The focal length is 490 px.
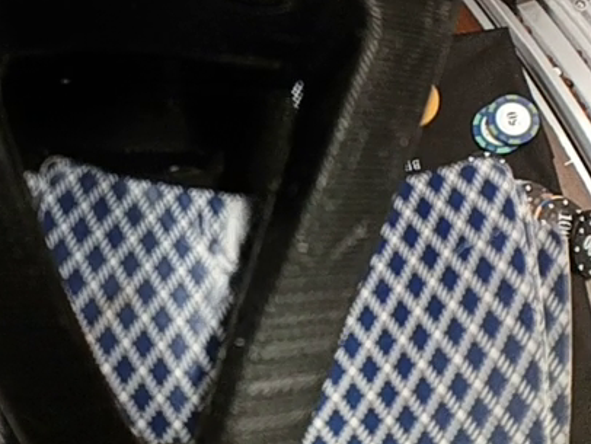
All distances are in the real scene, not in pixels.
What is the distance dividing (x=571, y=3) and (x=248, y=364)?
18.16 inches

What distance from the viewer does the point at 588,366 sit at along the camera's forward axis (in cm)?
26.1

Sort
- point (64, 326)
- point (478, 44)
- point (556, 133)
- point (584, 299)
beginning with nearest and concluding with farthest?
1. point (64, 326)
2. point (584, 299)
3. point (556, 133)
4. point (478, 44)

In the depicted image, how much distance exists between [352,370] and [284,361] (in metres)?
0.01

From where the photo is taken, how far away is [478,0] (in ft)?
1.29

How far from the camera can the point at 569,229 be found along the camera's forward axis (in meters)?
0.28

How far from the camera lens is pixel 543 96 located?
1.141 ft

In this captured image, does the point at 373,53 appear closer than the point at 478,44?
Yes

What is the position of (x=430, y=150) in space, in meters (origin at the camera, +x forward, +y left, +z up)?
(0.345, -0.098, 0.051)

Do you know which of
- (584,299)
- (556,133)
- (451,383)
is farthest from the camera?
(556,133)

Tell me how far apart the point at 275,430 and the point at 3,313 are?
1.08 inches

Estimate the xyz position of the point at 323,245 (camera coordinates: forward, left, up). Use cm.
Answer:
(4.5, -0.3, -0.2)

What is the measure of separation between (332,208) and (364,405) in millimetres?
26

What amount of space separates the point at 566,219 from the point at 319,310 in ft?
0.98

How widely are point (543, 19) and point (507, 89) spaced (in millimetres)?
100

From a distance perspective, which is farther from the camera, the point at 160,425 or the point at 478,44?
the point at 478,44

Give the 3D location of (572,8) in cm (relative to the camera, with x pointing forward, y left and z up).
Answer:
(36.5, -25.5, 18.5)

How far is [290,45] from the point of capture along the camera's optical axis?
0.154 ft

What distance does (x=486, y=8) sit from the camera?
1.269 feet

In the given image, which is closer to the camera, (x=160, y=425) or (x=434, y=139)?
(x=160, y=425)

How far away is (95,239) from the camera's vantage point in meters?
0.05

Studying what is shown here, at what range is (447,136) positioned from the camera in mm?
346

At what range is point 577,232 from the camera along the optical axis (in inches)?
11.02
